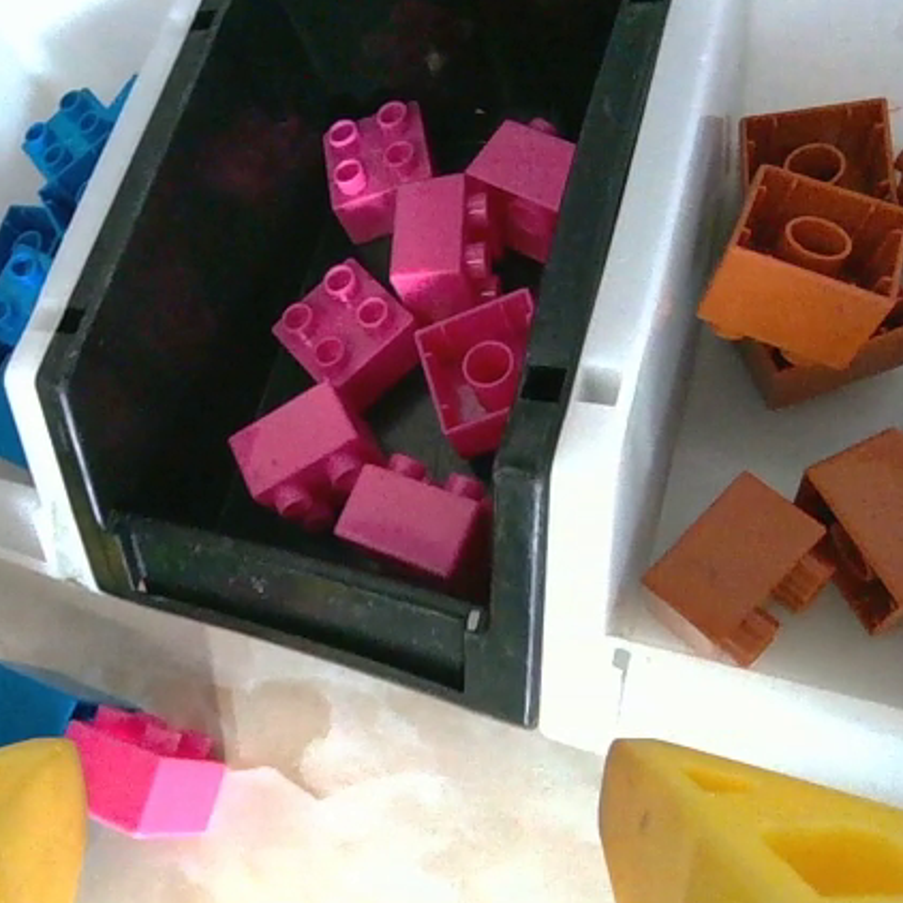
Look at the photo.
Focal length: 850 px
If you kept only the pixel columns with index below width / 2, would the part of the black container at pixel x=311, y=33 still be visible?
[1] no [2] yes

[2]

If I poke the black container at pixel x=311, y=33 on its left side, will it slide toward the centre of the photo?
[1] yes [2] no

[1]

